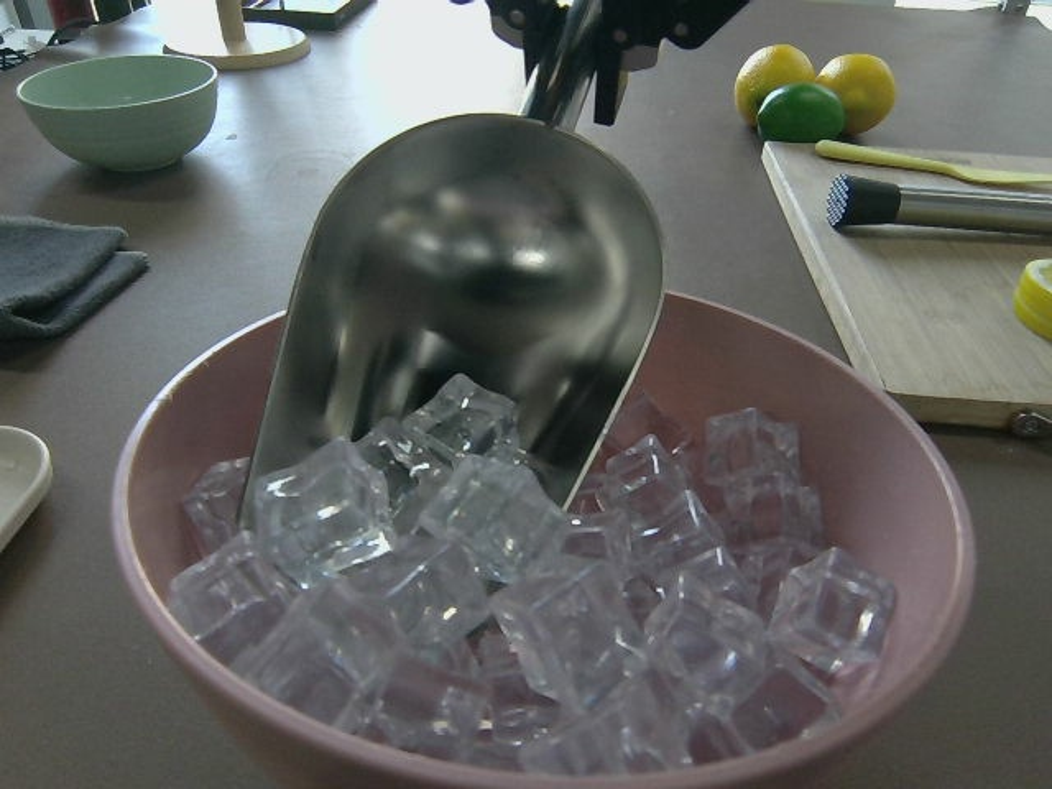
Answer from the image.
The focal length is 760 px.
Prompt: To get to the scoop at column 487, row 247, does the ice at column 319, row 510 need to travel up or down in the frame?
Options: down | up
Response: up

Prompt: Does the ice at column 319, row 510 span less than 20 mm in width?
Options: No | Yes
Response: No

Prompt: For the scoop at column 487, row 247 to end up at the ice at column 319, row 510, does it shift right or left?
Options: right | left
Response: left

